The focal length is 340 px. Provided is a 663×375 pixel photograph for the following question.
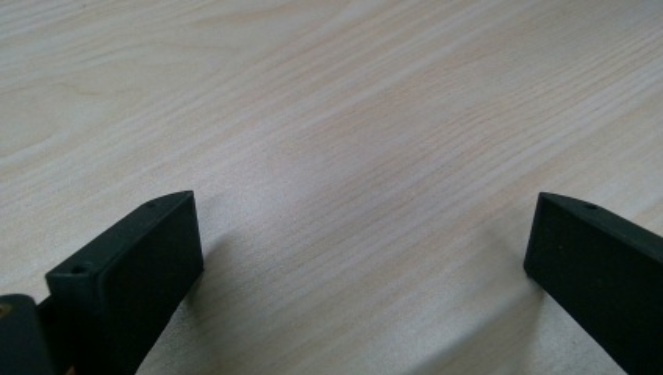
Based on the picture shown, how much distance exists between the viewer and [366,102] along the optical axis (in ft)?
0.562

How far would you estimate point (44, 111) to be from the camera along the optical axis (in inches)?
6.62

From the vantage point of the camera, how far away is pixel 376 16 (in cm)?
20.1

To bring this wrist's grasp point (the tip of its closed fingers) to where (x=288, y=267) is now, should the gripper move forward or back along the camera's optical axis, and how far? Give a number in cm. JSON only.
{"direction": "forward", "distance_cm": 2.2}

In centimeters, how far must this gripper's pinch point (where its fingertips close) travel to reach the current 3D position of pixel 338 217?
3.2

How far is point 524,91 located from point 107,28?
0.235 m

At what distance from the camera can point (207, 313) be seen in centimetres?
12.8

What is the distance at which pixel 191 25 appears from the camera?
0.196 m

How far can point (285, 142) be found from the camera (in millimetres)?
161

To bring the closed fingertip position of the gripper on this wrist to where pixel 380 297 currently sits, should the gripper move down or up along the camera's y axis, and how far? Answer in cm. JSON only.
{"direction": "down", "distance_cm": 3.5}

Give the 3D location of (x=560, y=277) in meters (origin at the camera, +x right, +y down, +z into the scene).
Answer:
(0.060, 0.024, 0.089)

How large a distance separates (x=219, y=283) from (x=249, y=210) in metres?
0.032

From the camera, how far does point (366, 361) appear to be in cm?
12.1

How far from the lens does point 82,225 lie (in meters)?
0.142

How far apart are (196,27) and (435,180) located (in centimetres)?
16.0

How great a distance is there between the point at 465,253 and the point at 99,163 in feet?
0.547

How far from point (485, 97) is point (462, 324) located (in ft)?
0.369

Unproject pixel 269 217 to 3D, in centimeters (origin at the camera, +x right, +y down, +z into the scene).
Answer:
(-2.6, 1.3, 14.4)

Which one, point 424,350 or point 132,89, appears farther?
point 132,89

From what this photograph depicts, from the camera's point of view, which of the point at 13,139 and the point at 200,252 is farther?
the point at 13,139

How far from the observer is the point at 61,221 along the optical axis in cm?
14.3

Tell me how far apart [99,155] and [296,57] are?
0.358 feet

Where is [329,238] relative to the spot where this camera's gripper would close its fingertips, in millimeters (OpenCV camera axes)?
(-11, 13, 27)

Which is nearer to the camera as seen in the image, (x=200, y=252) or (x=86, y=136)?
(x=200, y=252)

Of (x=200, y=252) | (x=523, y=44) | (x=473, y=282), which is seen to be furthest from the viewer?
(x=523, y=44)

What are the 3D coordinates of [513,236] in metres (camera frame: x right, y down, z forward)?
(0.076, 0.020, 0.141)

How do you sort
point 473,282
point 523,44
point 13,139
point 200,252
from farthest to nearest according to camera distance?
point 523,44, point 13,139, point 473,282, point 200,252
